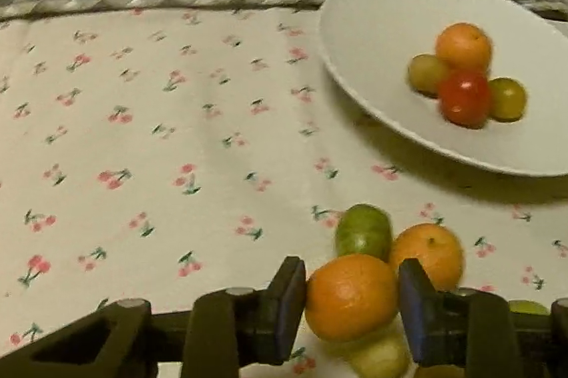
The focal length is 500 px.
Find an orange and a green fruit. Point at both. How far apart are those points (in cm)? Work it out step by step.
Orange: pixel (353, 299), depth ≈ 14.7 cm
Green fruit: pixel (364, 229), depth ≈ 22.6 cm
Gap in the image plane ≈ 1.1 cm
Depth gap = 22.6 - 14.7 = 7.9 cm
Distance = √(gap in the image plane² + depth gap²) = √(1.1² + 7.9²) = 8.0 cm
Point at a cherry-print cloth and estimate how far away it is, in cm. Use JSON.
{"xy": [16, 178], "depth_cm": 22.3}
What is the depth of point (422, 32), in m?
0.368
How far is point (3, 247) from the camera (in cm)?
19.6
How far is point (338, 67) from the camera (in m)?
0.280
